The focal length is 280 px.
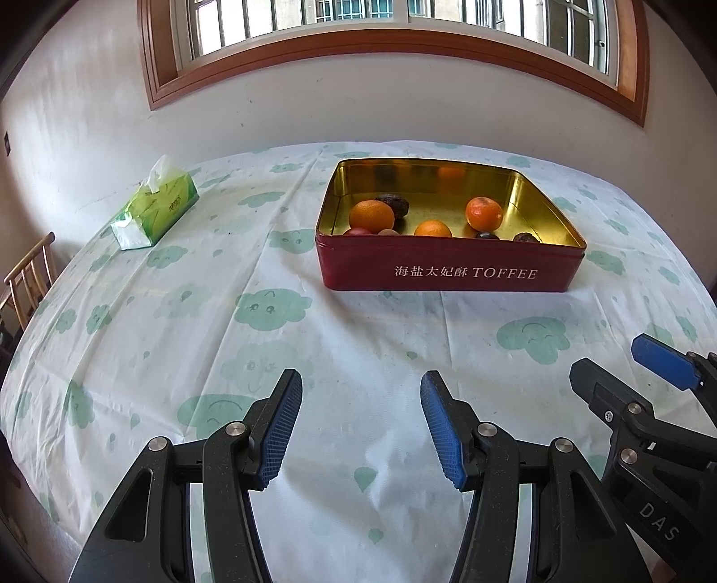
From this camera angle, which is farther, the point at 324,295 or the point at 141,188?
the point at 141,188

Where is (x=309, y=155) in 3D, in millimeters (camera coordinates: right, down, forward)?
(-98, -285, 473)

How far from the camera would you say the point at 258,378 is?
0.17 meters

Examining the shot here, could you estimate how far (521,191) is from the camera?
0.29m

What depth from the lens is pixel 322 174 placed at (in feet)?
1.31

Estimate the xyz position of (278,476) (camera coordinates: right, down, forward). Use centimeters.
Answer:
(-4.5, 9.6, 12.7)

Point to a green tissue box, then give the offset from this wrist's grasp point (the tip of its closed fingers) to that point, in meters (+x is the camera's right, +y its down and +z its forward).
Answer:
[154, 210], offset (-0.286, -0.164, 0.159)

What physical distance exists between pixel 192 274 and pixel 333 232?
15.8 cm

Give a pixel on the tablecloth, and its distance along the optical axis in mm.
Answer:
(368,340), 189 mm

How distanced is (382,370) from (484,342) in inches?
3.03

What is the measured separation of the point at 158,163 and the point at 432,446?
0.46 metres

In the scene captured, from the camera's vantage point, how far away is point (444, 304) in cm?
20.8

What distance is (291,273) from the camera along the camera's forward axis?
0.24m

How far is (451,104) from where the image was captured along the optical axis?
520 mm

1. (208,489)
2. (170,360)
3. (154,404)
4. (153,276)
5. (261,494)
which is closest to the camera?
(208,489)

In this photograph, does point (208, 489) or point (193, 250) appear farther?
point (193, 250)

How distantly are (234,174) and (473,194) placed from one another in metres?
0.43

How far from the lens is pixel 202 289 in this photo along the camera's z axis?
23.4 centimetres

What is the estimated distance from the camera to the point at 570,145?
0.51m
